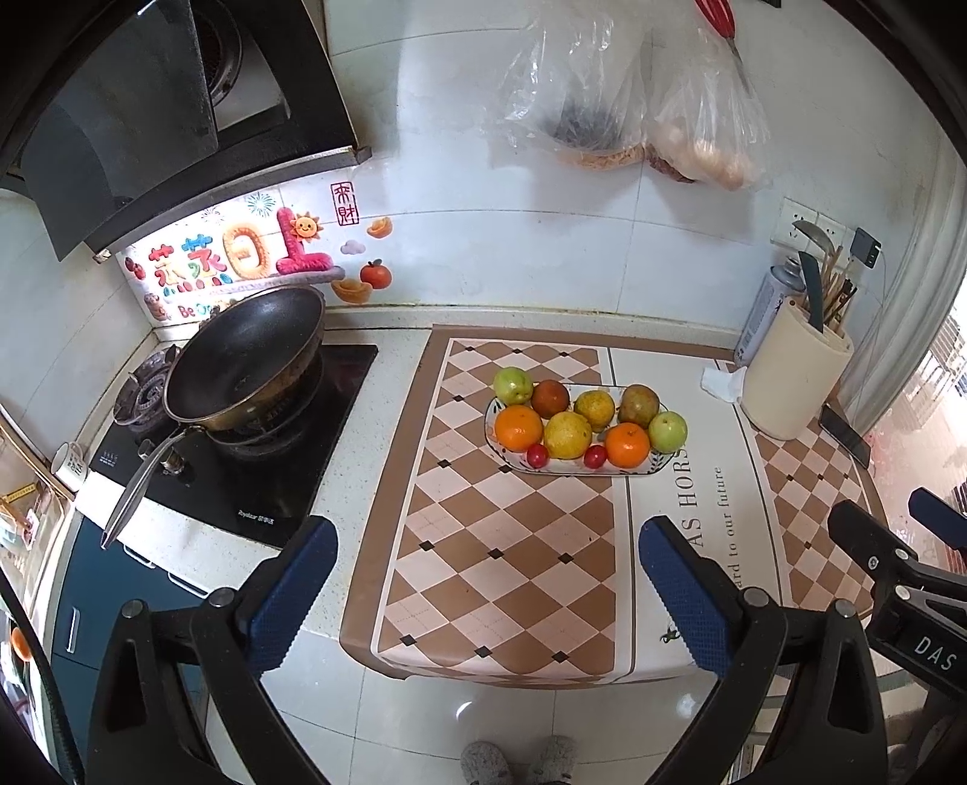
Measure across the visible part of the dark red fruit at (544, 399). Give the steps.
Physical size: about 5.4 cm
Edges: (532, 406), (566, 389)
Apparent size = sqrt((566 - 532)^2 + (406 - 389)^2) = 38 px
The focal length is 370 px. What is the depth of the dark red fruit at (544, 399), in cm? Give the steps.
Depth = focal length * physical size / apparent size = 370 * 5.4 / 38 = 52.6 cm
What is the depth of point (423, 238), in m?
0.57
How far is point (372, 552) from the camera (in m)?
0.42
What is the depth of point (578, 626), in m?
0.35
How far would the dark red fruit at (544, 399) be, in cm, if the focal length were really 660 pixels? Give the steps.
Depth = focal length * physical size / apparent size = 660 * 5.4 / 38 = 93.8 cm
